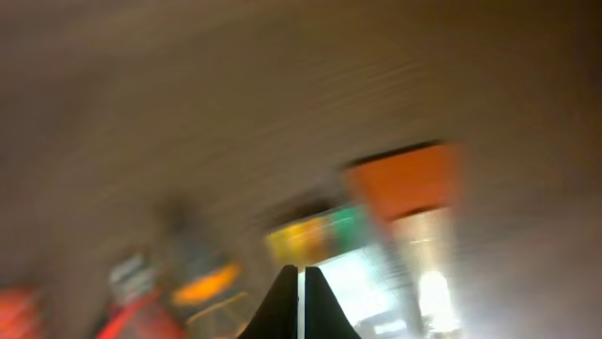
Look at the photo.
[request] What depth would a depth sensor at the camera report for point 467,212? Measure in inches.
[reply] 11.5
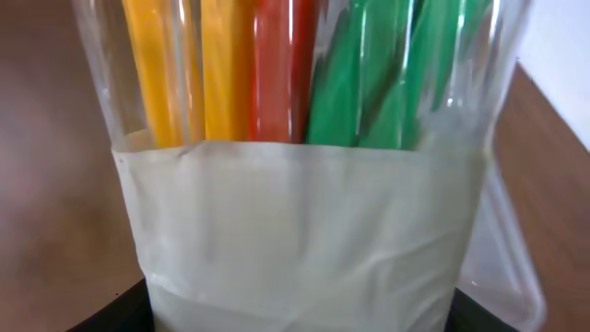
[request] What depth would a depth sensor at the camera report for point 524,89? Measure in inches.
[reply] 14.3
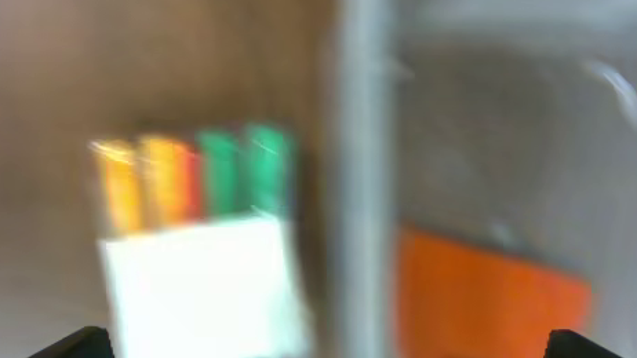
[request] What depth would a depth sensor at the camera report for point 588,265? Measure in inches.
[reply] 8.6
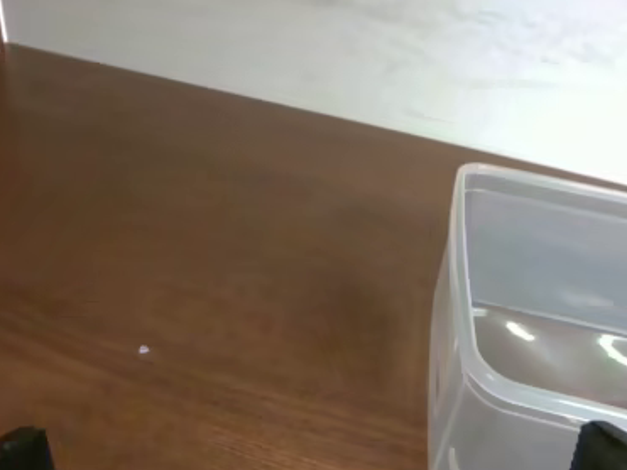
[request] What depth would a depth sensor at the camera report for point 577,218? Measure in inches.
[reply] 14.8
